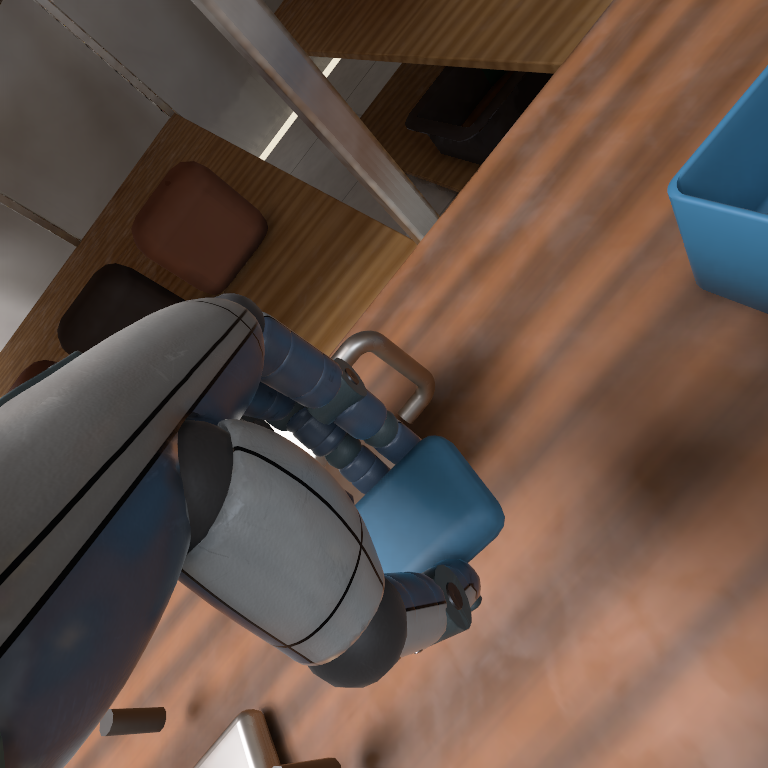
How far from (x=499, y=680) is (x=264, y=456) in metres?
0.243

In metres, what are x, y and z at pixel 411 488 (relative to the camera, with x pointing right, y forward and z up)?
(0.009, 0.169, -0.035)

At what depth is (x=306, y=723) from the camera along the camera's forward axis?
0.321 m

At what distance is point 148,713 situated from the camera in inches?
14.16

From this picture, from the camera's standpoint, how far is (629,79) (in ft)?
1.247

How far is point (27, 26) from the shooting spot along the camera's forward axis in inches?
87.31

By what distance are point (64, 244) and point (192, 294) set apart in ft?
6.727

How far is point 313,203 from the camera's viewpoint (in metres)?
0.984

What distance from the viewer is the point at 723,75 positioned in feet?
1.089

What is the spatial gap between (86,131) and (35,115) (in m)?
0.208

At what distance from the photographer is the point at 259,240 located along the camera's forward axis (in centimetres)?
104.3

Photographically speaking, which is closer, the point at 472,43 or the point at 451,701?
the point at 451,701

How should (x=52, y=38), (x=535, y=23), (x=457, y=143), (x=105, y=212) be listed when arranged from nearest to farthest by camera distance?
(x=535, y=23) → (x=457, y=143) → (x=105, y=212) → (x=52, y=38)

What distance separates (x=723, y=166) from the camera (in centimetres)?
24.1

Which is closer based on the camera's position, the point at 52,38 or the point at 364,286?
the point at 364,286

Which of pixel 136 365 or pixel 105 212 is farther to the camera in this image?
pixel 105 212

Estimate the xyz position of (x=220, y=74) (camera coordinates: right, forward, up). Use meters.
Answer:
(-0.857, 2.662, 1.622)

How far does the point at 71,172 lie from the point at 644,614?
3095mm

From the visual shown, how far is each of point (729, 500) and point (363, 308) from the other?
576mm

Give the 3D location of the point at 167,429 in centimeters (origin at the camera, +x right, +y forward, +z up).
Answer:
(-3.3, 7.6, -0.7)

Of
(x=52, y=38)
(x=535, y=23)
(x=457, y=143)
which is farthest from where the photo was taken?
(x=52, y=38)

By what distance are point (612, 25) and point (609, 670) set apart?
1.542 ft

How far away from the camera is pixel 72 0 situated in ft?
7.376
